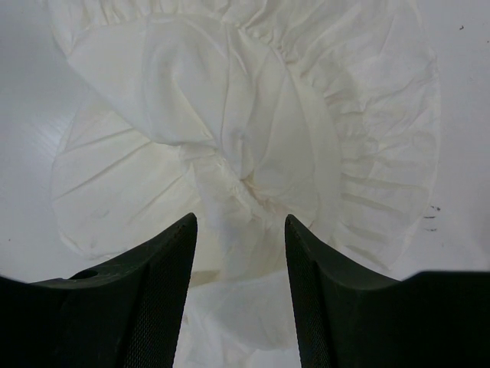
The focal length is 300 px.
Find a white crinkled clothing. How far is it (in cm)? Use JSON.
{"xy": [194, 107], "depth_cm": 17.0}
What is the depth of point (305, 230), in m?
0.12
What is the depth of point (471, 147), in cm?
28.4
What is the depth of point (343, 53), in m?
0.26
